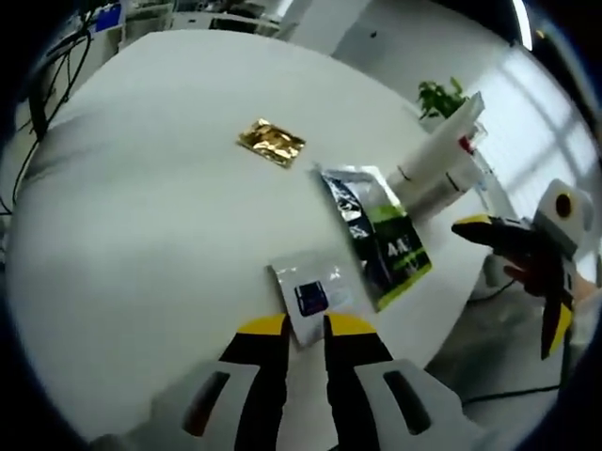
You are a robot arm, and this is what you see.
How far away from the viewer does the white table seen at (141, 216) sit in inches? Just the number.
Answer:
4.3
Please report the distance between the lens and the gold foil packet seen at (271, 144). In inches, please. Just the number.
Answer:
8.0
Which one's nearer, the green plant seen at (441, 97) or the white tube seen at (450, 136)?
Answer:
white tube
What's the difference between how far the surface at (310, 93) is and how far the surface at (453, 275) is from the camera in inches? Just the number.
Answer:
3.8
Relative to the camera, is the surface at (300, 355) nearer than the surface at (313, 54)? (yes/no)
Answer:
Yes.
